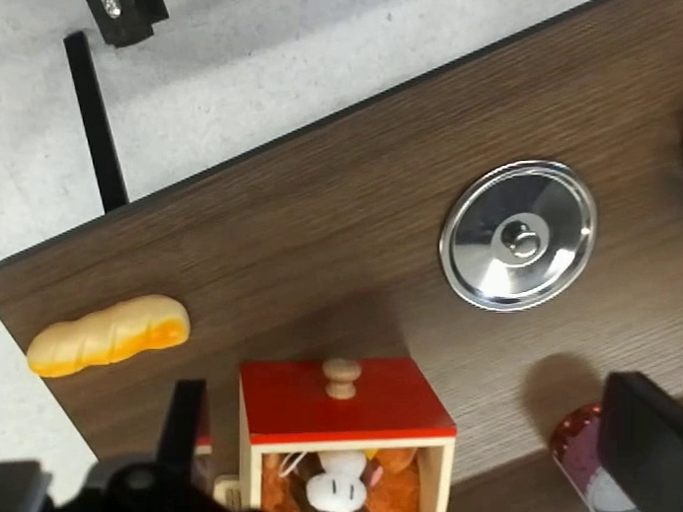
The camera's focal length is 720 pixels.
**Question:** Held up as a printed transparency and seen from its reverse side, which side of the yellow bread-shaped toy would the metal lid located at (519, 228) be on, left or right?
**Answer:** left

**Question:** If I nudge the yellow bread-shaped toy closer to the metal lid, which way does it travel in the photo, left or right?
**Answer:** right

